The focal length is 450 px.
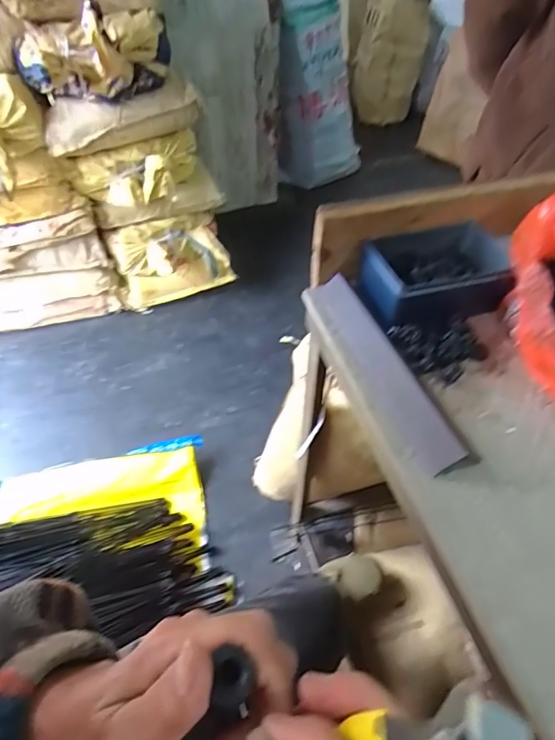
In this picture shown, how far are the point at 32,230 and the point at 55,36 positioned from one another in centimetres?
52.2

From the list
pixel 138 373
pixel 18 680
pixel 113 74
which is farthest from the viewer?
pixel 138 373

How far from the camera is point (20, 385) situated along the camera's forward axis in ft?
4.954

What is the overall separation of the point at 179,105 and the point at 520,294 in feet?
3.840

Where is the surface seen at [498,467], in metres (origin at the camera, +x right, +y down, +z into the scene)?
(0.189, 0.082, 0.386)

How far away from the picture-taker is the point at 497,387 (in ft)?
1.457

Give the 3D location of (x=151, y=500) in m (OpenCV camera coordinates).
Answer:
(-0.333, 0.344, 1.202)

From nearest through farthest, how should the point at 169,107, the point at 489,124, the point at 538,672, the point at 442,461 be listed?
the point at 538,672
the point at 442,461
the point at 489,124
the point at 169,107

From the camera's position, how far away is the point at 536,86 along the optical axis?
0.665m

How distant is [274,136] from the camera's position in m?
2.002

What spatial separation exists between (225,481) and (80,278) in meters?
0.877

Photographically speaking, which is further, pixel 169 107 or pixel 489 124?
pixel 169 107

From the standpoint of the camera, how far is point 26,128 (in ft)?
3.957

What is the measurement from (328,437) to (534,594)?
0.447 m

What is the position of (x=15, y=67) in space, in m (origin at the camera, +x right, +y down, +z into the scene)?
(-0.688, -0.794, 1.159)

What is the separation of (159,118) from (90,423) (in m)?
0.931

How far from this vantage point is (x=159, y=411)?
55.50 inches

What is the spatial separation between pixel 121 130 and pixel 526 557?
1.399 metres

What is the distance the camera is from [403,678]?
0.888 metres

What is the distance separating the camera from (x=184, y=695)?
0.524 ft

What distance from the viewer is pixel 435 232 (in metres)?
0.516

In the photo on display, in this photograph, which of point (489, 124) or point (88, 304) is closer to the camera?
point (489, 124)

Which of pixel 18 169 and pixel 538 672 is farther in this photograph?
pixel 18 169
